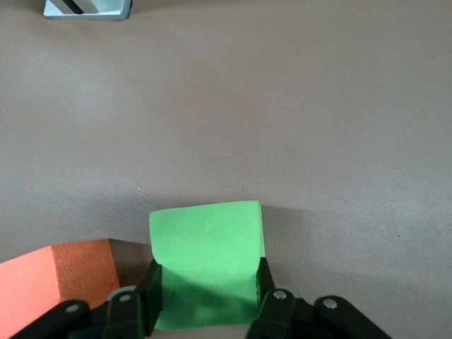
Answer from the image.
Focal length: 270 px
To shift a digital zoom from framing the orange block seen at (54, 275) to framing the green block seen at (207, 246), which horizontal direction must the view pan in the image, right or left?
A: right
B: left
A

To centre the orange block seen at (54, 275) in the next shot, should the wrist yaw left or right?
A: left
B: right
A

